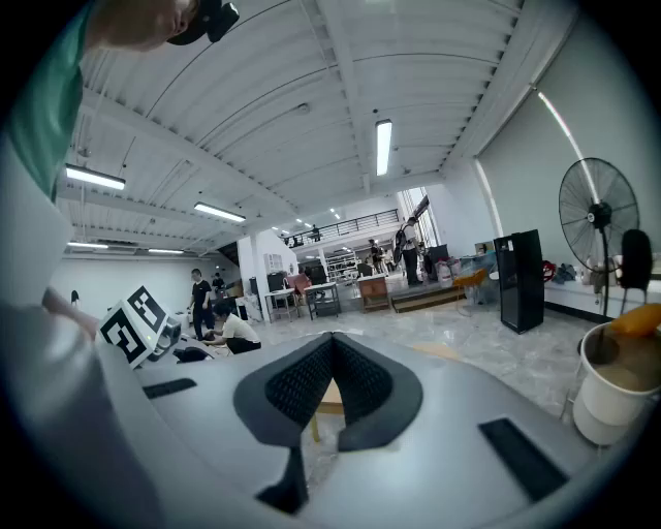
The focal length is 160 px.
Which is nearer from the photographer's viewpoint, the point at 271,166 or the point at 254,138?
the point at 254,138

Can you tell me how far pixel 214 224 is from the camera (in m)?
3.747

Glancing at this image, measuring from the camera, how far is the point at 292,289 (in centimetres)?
430.5

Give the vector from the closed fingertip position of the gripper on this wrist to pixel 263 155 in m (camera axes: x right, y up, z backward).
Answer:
(-1.059, 1.589, -1.908)

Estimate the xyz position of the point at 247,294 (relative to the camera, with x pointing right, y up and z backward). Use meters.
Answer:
(-2.771, -1.236, -4.543)

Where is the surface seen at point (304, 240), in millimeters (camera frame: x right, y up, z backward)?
(-1314, 717, -6780)

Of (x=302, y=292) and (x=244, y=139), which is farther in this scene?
(x=302, y=292)

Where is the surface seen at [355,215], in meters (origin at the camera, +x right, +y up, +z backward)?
(0.970, 1.822, -6.761)

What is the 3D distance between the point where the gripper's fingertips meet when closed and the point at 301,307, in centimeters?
468.8

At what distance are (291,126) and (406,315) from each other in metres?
3.566

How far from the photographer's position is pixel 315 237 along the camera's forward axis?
21.807 feet

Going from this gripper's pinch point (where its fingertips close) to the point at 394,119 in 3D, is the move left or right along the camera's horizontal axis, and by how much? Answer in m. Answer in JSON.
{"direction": "right", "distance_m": 0.858}

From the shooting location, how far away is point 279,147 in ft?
6.366

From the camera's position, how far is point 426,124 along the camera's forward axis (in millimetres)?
1783

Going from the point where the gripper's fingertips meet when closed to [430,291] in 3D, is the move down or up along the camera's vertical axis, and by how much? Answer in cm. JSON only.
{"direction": "down", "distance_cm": 74.6}

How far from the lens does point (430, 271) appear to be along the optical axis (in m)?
3.837

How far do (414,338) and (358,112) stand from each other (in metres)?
3.026

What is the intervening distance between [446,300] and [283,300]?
4.299 metres

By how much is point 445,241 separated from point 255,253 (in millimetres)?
5838

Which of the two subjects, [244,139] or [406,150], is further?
[406,150]

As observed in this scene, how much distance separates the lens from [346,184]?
3.498m

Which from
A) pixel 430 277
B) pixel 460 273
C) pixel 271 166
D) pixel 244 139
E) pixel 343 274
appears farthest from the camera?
pixel 343 274

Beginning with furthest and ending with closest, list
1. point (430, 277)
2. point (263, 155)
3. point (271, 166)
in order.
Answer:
1. point (430, 277)
2. point (271, 166)
3. point (263, 155)

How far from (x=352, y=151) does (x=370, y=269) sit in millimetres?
2653

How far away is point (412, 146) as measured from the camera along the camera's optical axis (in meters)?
2.339

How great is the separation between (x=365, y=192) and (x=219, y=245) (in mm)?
5181

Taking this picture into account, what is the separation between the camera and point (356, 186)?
367.8 centimetres
